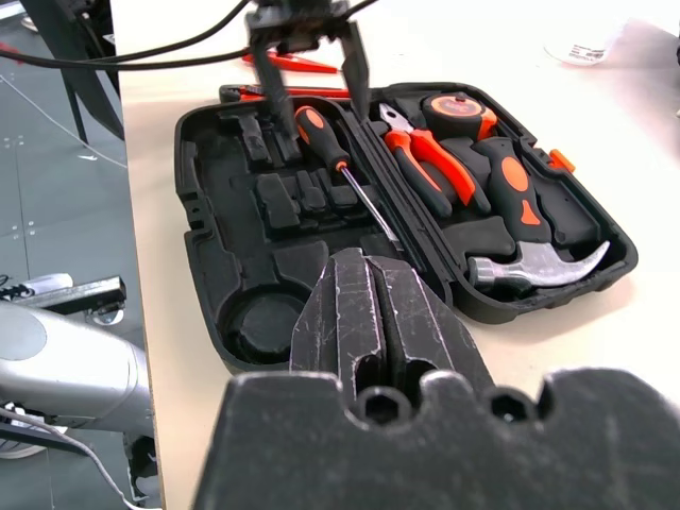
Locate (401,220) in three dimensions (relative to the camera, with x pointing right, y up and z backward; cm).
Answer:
(4.3, 2.2, -28.5)

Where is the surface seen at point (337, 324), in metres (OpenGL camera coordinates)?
(0.000, -0.011, -0.066)

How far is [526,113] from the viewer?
1.462 ft

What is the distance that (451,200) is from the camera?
312 millimetres

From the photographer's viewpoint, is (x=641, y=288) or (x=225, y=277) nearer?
(x=225, y=277)

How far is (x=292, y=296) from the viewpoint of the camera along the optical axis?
24.6 cm

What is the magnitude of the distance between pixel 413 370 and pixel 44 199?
1.528 meters

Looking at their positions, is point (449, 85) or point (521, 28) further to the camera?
point (521, 28)

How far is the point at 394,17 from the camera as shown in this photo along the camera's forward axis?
0.590m

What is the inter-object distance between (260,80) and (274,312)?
173 millimetres

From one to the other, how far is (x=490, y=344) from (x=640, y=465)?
0.228 m

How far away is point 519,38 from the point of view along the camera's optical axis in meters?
0.577

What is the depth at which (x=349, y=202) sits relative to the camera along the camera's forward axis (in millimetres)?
293

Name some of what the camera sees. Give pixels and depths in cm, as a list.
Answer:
- black-and-orange-handled screwdriver (333, 154): 32.2 cm

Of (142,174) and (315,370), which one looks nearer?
(315,370)

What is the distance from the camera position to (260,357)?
0.224 metres

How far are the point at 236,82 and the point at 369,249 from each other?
26.6 cm

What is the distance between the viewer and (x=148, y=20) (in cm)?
52.2
